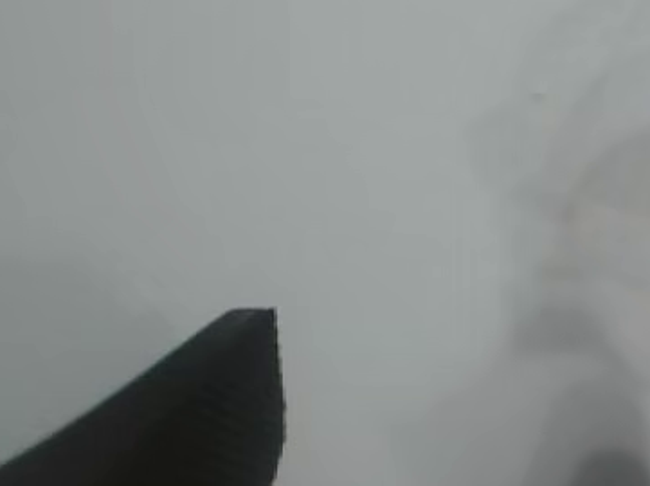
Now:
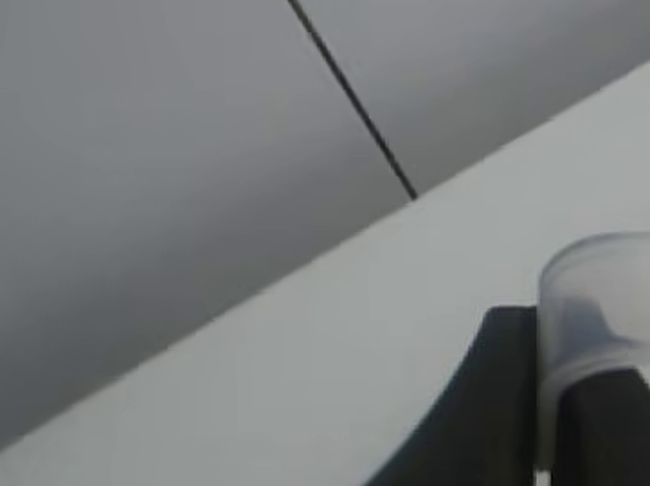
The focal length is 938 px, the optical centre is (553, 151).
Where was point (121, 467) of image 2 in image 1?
out of view
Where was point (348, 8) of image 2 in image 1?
out of view
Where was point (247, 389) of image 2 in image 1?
out of view
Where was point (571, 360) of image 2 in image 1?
on the gripper
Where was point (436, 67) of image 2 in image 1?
out of view
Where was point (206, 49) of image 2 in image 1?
out of view
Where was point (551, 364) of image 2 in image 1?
on the gripper
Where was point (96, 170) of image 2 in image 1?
out of view
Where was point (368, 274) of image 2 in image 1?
out of view
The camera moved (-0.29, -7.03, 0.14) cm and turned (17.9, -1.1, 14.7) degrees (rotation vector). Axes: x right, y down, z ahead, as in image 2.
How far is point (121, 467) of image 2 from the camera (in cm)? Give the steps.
In image 1: out of view, so can't triangulate
Depth by eye ≈ 35.1 cm
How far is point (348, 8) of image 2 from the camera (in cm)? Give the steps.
In image 1: out of view, so can't triangulate
Depth by eye ≈ 43.8 cm
